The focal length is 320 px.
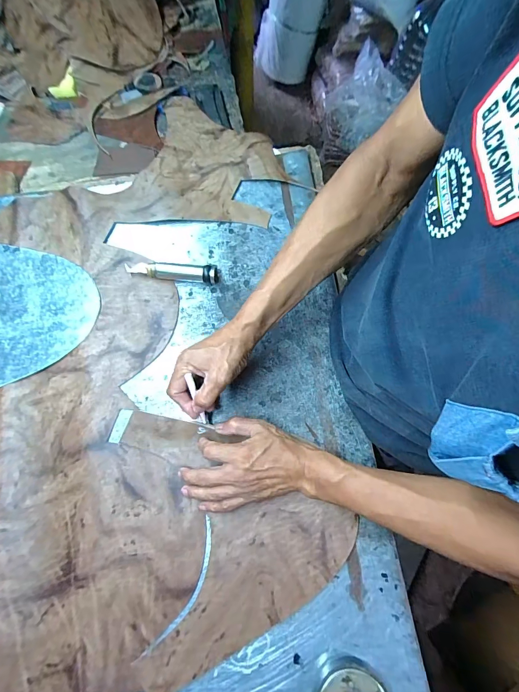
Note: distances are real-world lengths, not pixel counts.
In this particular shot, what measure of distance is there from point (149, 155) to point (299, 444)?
0.58 metres

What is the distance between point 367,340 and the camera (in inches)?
12.64

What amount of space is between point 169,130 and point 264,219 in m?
0.27

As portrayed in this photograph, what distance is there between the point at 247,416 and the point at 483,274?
317 mm

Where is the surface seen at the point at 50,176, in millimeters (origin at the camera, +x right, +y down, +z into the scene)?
(-392, -318, 608)

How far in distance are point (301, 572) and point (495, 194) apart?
0.41 meters

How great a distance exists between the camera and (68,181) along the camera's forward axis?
60.1cm

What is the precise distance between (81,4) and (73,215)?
0.52 metres

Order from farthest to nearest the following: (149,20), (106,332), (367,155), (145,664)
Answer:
1. (149,20)
2. (106,332)
3. (145,664)
4. (367,155)

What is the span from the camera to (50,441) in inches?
17.08

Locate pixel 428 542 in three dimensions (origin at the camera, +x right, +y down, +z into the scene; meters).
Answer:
(0.160, 0.186, 0.307)

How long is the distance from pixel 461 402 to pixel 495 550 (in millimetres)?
140

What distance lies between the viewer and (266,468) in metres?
0.37

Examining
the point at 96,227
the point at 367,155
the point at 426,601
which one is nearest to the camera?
the point at 367,155

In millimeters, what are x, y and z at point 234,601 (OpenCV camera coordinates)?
(-28, 293, 372)

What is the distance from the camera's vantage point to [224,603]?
1.221ft

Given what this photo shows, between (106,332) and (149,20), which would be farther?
(149,20)

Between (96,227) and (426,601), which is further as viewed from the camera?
(426,601)

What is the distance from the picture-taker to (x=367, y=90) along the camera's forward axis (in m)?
1.44

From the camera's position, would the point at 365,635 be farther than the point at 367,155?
Yes

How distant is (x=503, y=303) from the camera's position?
0.20 meters

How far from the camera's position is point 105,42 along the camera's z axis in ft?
2.22

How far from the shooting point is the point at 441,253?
0.806 ft
